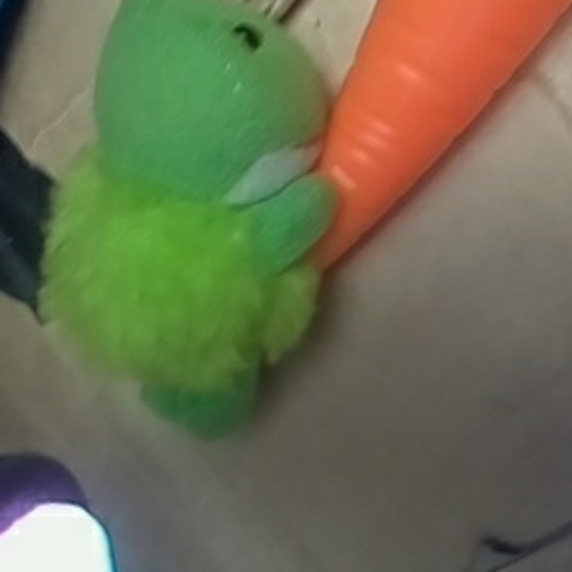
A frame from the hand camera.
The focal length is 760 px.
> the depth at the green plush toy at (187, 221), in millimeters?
Approximately 110 millimeters.
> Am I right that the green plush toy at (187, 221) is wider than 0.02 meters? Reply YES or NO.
YES.
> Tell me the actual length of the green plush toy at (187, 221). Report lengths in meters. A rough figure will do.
Approximately 0.06 meters.
